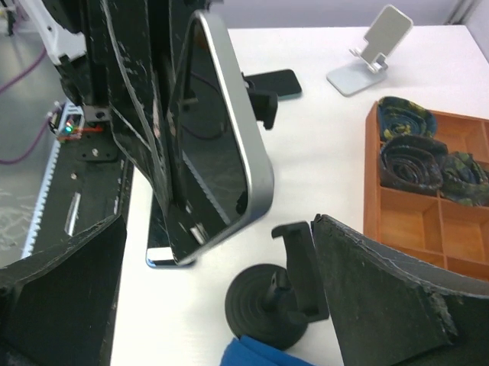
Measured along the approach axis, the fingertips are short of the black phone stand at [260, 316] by 0.054 metres.
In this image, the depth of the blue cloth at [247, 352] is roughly 0.375 metres.
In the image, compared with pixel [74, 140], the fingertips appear lower.
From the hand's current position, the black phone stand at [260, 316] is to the right.
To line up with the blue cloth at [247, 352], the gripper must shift right.
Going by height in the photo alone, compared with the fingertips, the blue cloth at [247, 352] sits lower.
